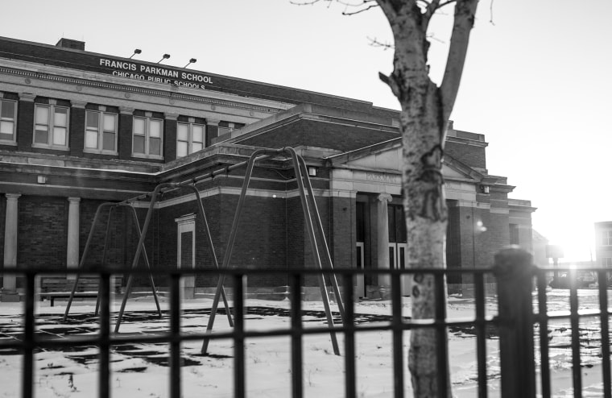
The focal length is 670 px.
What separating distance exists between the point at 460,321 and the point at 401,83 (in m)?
2.31

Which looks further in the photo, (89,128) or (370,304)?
(89,128)

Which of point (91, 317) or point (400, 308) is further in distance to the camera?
point (91, 317)

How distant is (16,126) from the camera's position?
35.4m

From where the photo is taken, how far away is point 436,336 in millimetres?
3795

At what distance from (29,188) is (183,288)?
8338 mm

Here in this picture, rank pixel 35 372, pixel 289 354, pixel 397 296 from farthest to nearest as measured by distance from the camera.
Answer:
pixel 289 354, pixel 35 372, pixel 397 296

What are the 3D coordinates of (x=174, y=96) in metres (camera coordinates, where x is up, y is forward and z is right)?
(6.09, 39.62, -7.80)

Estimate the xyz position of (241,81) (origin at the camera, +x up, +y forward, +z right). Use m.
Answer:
(7.56, 43.12, -4.13)

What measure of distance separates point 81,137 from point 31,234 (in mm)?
8412

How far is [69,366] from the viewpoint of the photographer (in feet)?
29.5

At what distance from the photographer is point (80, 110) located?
122 ft

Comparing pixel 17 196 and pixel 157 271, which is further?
pixel 17 196

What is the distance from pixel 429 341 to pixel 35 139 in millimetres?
34419

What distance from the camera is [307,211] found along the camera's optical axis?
10.2m

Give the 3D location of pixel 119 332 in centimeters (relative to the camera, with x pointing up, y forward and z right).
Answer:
(-278, 1394, -389)

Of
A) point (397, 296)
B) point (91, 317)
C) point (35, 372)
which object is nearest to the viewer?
point (397, 296)

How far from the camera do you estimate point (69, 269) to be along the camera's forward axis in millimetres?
2652

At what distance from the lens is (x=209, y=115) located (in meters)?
40.9

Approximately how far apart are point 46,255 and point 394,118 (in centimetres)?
1826

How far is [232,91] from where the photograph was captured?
42.3 metres

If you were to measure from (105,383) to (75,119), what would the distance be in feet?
119

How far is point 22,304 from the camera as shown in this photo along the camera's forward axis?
27.3m
